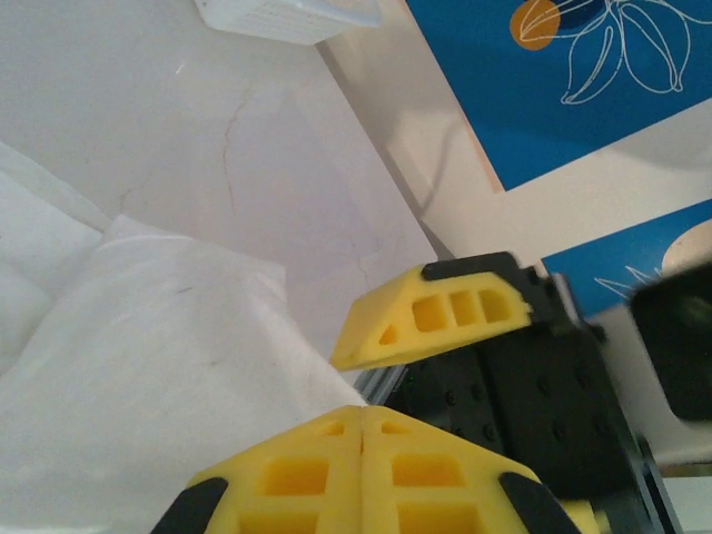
How far away from the viewer does the point at (x=617, y=95) sit, in mm? Just the number.
559
the point at (x=555, y=361) or the point at (x=669, y=346) nearer to camera
point at (x=669, y=346)
So how far away from us is the point at (x=416, y=69) in this picture, in mm? Just the number.
653
the depth at the point at (x=368, y=257), in mm? Just the number.
556
Would the point at (x=612, y=454) be more than 200 millimeters from the camera in this shot? Yes or no?
no
The point at (x=610, y=61) is less than 410 millimeters from camera, true? Yes or no?
no
